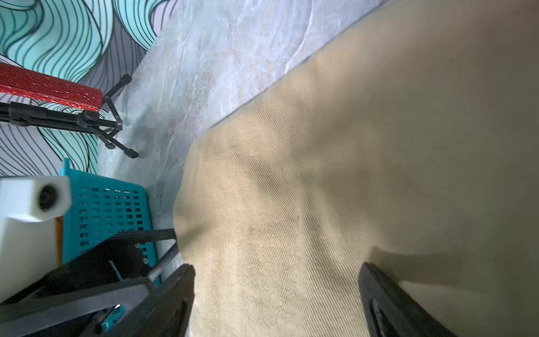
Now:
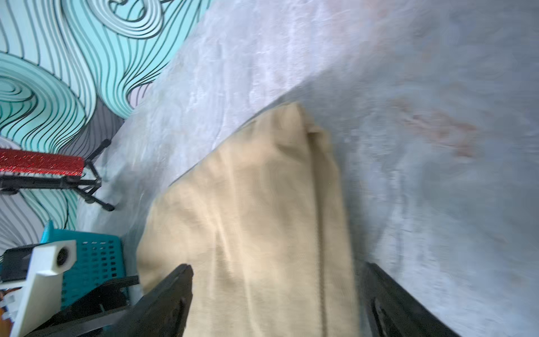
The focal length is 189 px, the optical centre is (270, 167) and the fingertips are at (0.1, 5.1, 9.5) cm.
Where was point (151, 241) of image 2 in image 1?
[195, 195]
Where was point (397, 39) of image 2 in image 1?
out of view
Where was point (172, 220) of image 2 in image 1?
[228, 170]
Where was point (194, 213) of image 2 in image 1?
[265, 162]
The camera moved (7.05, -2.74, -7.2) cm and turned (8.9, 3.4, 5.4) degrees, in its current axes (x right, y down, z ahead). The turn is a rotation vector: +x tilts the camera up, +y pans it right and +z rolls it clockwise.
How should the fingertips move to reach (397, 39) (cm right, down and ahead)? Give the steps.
In image 1: out of view, so can't triangulate
Estimated depth ≈ 13.5 cm
Right of the camera ≈ 9.1 cm
Down from the camera ≈ -8.5 cm
Offset = (right, down, depth) - fingertips = (9.1, -8.5, 13.5) - (0.1, 5.1, 9.5) = (9.0, -13.6, 4.0) cm
Between the fingers? no
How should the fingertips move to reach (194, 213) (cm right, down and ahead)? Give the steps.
In image 1: (265, 162)
Lens distortion: small
Corrected for the turn = (265, 162) rotated by (-8.9, -3.4, -5.4) degrees = (255, 193)
Disparity in x = 255 - 194 = 61 px
Pixels from centre = 255 - 270 = -15 px
Depth = (focal length · move right - pixels from centre · move ahead) / disparity = (189 · 7.05 - (-15) · (-7.2)) / 61 = (1332.45 - 108) / 61 = 1224.45 / 61 = 20.1 cm
Right of the camera ≈ -8.0 cm
Down from the camera ≈ 4.5 cm
Offset = (right, down, depth) - fingertips = (-8.0, 4.5, 20.1) - (0.1, 5.1, 9.5) = (-8.1, -0.6, 10.6) cm
Between the fingers? no
